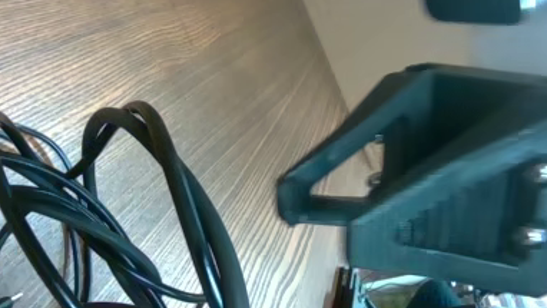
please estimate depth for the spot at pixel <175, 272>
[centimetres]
32.7 cm

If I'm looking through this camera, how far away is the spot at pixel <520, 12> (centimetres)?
15.4 cm

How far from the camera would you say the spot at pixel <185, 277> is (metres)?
0.335 m

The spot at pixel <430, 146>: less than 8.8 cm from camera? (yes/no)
No

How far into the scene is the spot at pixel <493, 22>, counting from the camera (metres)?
0.162 m

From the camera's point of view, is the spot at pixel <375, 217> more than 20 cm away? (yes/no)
No

